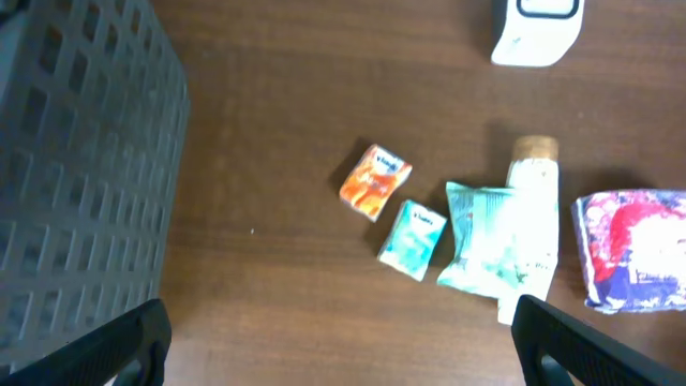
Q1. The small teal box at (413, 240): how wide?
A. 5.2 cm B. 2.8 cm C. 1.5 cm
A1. A

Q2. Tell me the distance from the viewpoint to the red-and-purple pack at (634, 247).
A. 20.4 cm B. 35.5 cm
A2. B

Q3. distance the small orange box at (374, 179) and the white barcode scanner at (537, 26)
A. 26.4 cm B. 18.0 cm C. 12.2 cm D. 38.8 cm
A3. A

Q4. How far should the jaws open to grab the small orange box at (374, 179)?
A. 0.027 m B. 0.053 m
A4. B

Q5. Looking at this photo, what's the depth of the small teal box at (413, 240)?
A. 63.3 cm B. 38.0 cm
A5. B

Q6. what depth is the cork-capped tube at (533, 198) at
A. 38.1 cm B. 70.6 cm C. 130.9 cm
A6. A

